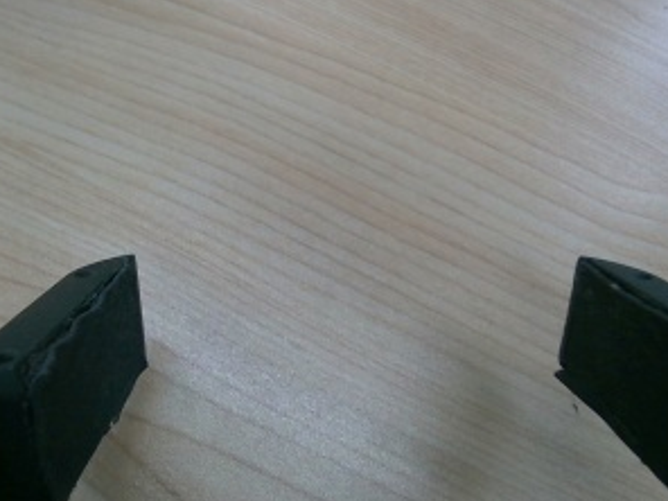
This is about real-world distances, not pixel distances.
[INFO] est. distance the point at 23,68 to the point at 545,91: 0.165 m
[INFO] camera-to-point at 23,68 distance: 0.138 m
[INFO] the point at 529,456 camera distance: 0.109 m
[INFO] the point at 646,64 depth from viewpoint: 0.184 m
[INFO] measured depth of the point at 3,204: 0.117 m
[INFO] depth reading for the point at 317,323: 0.116 m
[INFO] the point at 545,91 depth: 0.168 m
[INFO] the point at 646,64 ↔ the point at 416,323 distance: 0.143 m
